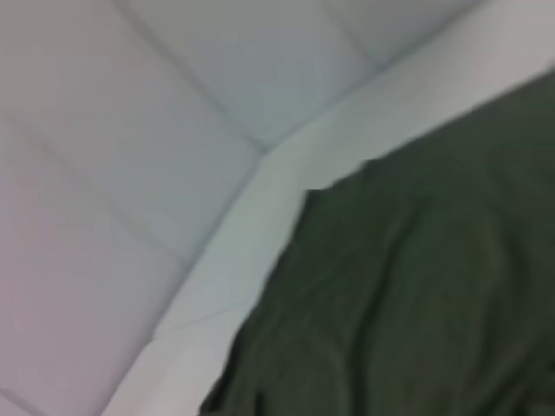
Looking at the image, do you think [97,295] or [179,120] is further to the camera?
[179,120]

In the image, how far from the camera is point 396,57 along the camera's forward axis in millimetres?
1065

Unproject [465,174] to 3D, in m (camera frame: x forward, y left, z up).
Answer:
(0.552, -0.191, 0.038)

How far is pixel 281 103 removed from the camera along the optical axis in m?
1.25

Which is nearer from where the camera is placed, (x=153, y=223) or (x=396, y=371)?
(x=396, y=371)

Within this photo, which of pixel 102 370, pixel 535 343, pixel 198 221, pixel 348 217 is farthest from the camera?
pixel 198 221

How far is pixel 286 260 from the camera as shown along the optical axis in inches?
29.26

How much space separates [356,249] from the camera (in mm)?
612

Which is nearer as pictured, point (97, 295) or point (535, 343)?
point (535, 343)

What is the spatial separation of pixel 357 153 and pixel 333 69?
1.163 feet

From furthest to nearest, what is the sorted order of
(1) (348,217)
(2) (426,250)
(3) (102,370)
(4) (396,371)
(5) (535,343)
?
(3) (102,370), (1) (348,217), (2) (426,250), (4) (396,371), (5) (535,343)

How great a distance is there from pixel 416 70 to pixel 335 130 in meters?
0.20

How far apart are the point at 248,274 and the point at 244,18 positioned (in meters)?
0.58

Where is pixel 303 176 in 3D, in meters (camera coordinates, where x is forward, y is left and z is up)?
(0.991, -0.040, 0.065)

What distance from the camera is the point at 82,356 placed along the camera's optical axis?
38.01 inches

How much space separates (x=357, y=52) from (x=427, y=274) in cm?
72.8

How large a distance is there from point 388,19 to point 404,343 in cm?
76.3

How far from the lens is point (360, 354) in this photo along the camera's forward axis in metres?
0.46

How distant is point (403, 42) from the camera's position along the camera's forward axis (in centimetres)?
103.9

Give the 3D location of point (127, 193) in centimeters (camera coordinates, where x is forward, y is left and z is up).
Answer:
(112.3, 32.9, 3.7)

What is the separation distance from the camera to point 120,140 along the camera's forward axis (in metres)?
1.14

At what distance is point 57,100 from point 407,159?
0.74 meters

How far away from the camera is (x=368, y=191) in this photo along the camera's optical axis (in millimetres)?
707
